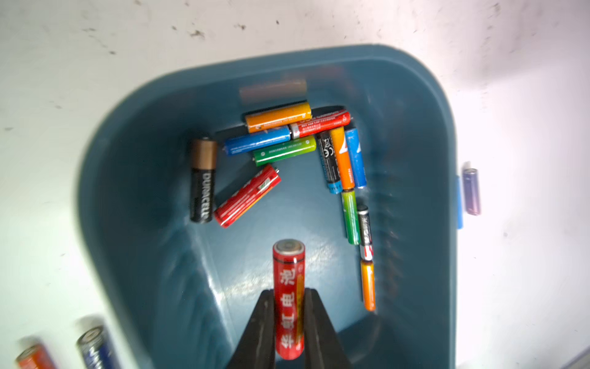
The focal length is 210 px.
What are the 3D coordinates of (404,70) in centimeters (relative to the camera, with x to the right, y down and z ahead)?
(5.0, -4.6, 9.2)

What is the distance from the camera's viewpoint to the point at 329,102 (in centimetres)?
14.4

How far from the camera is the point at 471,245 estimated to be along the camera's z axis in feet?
0.725

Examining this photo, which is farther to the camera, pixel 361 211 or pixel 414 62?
pixel 361 211

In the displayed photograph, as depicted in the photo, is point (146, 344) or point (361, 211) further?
point (361, 211)

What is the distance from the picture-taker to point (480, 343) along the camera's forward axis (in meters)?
0.260

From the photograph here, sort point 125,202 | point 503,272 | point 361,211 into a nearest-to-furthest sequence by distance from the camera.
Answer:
point 125,202 → point 361,211 → point 503,272

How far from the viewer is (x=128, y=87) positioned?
0.392 ft

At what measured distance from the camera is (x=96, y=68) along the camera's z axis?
0.114 meters

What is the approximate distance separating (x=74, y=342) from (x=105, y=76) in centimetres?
16.1

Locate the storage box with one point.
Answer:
(127,197)

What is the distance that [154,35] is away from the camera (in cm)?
11.8

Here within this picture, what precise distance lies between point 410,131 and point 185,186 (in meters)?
0.141

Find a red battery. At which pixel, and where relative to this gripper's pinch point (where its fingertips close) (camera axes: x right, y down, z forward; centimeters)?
[288,271], offset (-0.2, -1.8, -1.5)

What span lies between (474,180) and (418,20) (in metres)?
0.145

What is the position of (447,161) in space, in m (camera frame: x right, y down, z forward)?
(0.083, -0.011, 0.110)

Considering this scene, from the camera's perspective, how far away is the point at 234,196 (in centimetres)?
13.7

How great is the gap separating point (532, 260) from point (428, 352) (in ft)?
0.724

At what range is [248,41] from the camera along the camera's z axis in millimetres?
131
